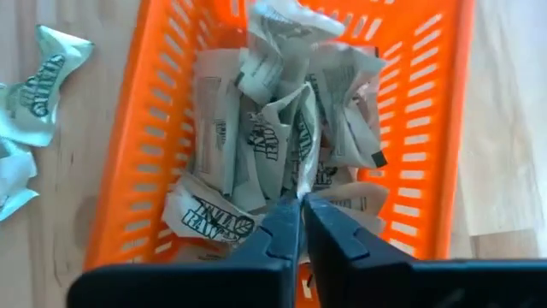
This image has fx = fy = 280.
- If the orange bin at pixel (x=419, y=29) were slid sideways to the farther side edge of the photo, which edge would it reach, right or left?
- Left.
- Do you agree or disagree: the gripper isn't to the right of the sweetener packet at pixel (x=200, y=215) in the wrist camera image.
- Disagree.
